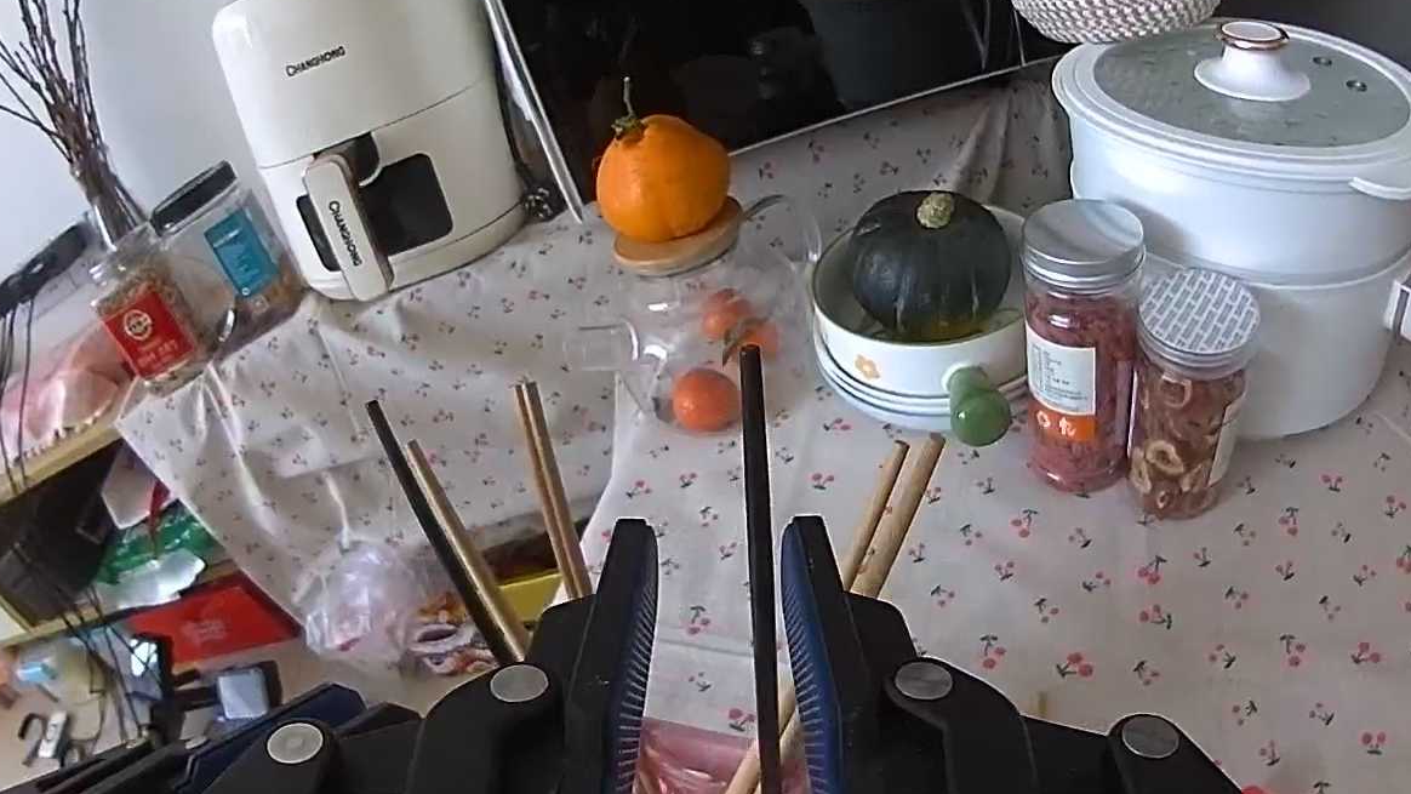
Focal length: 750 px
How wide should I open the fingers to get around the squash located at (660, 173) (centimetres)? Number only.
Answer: 7.6
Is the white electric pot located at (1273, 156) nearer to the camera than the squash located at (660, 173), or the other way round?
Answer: white electric pot
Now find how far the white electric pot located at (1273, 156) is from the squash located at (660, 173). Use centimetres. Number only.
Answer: 31.2
